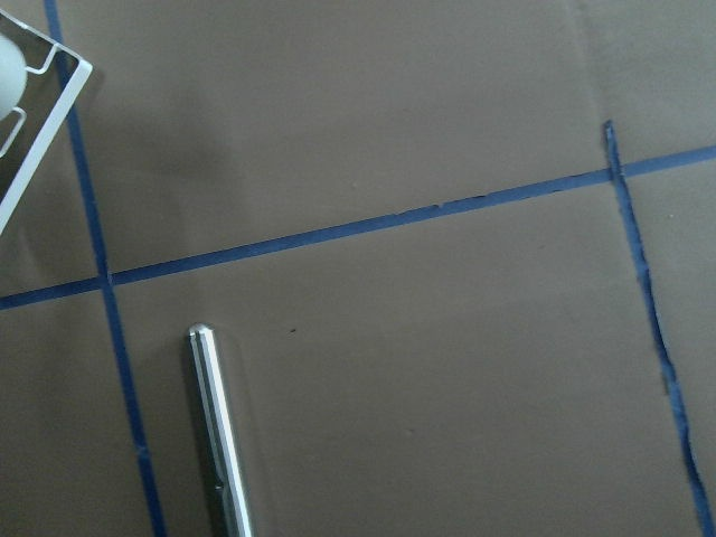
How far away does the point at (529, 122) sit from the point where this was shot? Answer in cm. 39.3
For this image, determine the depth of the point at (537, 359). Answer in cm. 38.6
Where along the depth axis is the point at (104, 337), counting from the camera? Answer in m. 0.404
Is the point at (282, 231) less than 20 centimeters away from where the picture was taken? no
